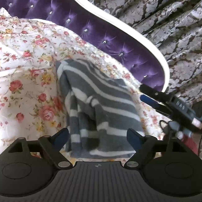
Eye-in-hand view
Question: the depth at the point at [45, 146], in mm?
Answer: 77 millimeters.

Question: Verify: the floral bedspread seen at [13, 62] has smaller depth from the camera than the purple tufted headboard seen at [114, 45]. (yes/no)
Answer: Yes.

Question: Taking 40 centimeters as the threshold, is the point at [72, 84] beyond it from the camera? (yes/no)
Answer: No.

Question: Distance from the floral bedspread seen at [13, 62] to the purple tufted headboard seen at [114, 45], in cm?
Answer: 41.0 centimeters.

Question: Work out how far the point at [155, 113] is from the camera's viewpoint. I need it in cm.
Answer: 47.3 centimeters.

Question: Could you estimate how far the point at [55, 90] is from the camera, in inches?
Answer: 7.5 inches.

